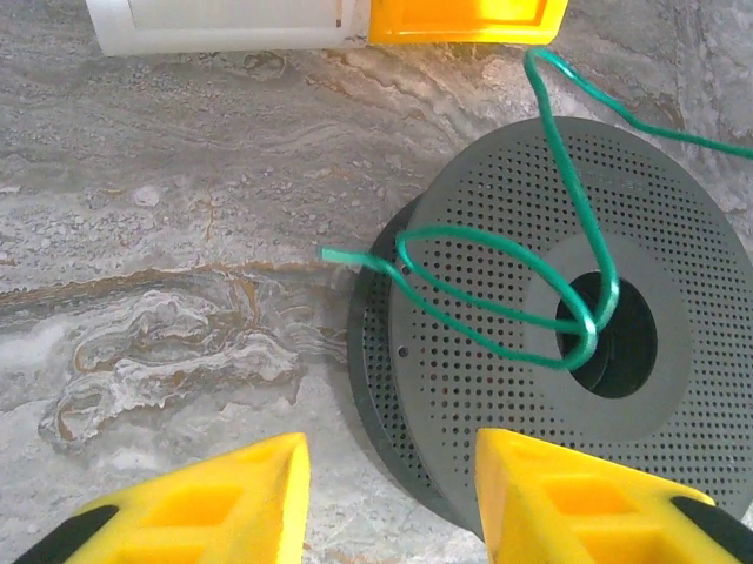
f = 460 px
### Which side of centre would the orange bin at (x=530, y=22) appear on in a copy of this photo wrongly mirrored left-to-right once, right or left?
left

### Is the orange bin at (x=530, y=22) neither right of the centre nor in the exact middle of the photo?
no

